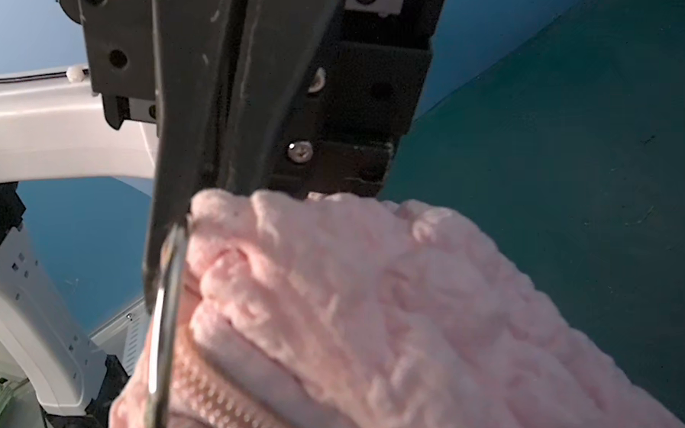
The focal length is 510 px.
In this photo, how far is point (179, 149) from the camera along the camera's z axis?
0.121m

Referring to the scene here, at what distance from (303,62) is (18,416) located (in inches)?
38.34

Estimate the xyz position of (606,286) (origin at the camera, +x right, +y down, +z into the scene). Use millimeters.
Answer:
(188, 52, 462)

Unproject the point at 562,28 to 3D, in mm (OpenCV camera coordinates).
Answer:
(244, -204, 717)

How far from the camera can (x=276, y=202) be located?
9.5cm

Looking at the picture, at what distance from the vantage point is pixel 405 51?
158 mm

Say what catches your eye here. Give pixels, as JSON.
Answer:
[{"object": "bag", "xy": [494, 386]}]

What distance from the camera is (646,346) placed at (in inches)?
16.48

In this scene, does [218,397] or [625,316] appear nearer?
[218,397]

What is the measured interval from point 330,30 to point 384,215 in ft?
0.177

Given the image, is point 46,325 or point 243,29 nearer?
point 243,29

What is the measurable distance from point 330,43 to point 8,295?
368mm

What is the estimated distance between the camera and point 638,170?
1.712ft

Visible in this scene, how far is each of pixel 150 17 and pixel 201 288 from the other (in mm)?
96

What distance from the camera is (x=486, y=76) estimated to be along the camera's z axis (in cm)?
73.8

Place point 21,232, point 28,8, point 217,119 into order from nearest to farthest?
1. point 217,119
2. point 21,232
3. point 28,8

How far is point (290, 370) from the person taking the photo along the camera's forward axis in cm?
8.5

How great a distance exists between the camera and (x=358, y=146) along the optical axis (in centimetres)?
17.3
